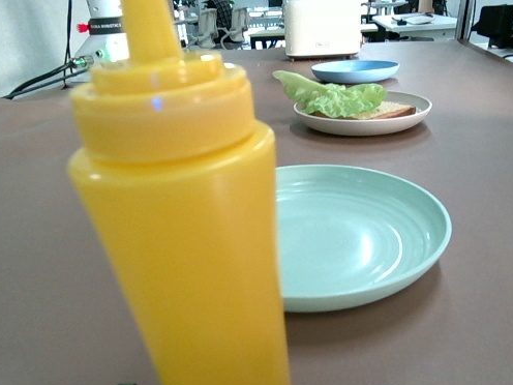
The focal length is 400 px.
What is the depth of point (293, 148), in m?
0.51
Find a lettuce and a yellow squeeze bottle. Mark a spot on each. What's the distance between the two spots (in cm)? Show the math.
Lettuce: pixel (335, 100), depth ≈ 55.2 cm
Yellow squeeze bottle: pixel (172, 171), depth ≈ 7.4 cm
Gap in the image plane ≈ 21.2 cm
Depth gap = 55.2 - 7.4 = 47.8 cm
Straight-line distance = sqrt(gap in the image plane^2 + depth gap^2) = sqrt(21.2^2 + 47.8^2) = 52.3 cm
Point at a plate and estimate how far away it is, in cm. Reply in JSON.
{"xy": [362, 232], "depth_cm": 30.7}
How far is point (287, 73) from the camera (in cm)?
61.0
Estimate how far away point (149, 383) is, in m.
0.20
